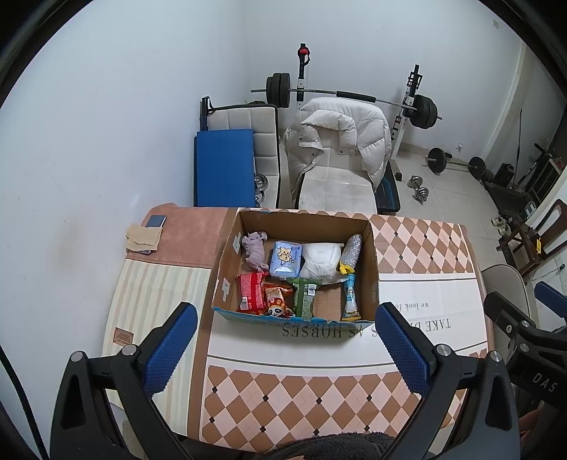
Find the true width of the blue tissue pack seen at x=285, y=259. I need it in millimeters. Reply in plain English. To fit around the blue tissue pack seen at x=285, y=259, the fingers should spread 74 millimeters.
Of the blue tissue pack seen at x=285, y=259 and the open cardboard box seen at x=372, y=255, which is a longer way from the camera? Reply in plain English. Given the blue tissue pack seen at x=285, y=259 and the open cardboard box seen at x=372, y=255, the farther one from the lens is the blue tissue pack.
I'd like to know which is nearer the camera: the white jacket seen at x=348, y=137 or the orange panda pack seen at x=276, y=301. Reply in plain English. Between the white jacket seen at x=348, y=137 and the orange panda pack seen at x=276, y=301, the one closer to the camera is the orange panda pack.
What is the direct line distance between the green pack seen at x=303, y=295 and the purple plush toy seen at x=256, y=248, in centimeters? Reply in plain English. The direct distance between the green pack seen at x=303, y=295 and the purple plush toy seen at x=256, y=248 works out to 17.0 centimeters.
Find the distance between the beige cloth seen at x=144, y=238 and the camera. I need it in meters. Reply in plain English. From where the picture was taken, the beige cloth seen at x=144, y=238 is about 0.606 meters away.
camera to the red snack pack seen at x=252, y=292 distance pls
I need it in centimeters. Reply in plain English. The red snack pack seen at x=252, y=292 has a depth from the camera of 48.7 centimeters.
